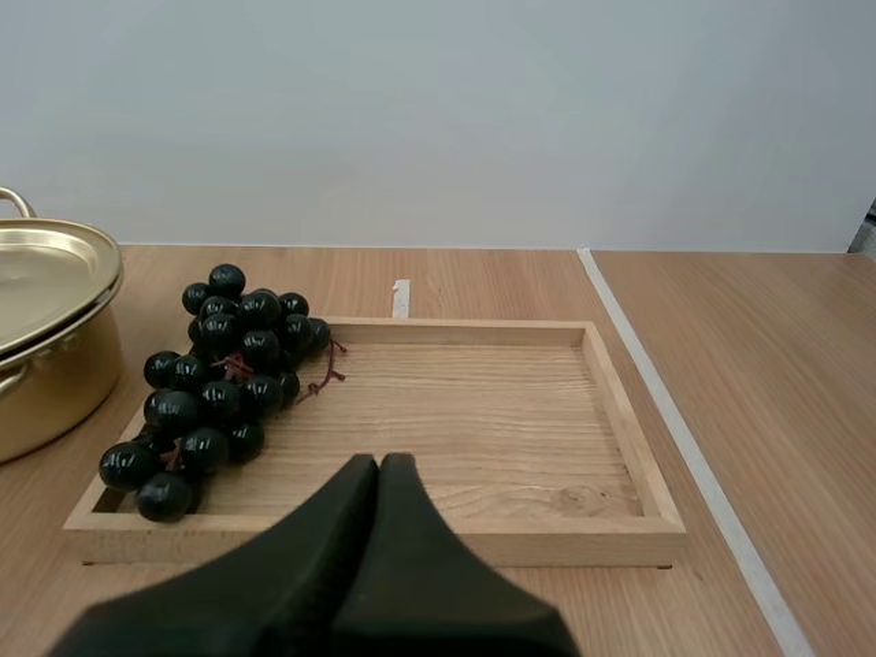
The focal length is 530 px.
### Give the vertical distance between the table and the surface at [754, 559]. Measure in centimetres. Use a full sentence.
Measured up from the table, the surface at [754, 559] is at 0.0 centimetres.

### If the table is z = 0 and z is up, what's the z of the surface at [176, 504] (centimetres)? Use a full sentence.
The surface at [176, 504] is 3.6 centimetres above the table.

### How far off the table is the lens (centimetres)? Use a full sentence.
The camera is 22.0 centimetres above the table.

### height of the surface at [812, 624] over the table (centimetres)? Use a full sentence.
Relative to the table, the height of the surface at [812, 624] is 0.0 centimetres.

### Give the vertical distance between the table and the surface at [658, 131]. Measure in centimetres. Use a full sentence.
The surface at [658, 131] is 10.7 centimetres above the table.

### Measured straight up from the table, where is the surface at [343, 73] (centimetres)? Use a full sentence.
The surface at [343, 73] is 14.4 centimetres above the table.

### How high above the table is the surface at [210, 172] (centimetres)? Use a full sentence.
The surface at [210, 172] is 6.7 centimetres above the table.

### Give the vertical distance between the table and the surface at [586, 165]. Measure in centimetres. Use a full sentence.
Measured up from the table, the surface at [586, 165] is at 7.7 centimetres.

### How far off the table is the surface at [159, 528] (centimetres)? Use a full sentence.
The surface at [159, 528] is 2.4 centimetres above the table.

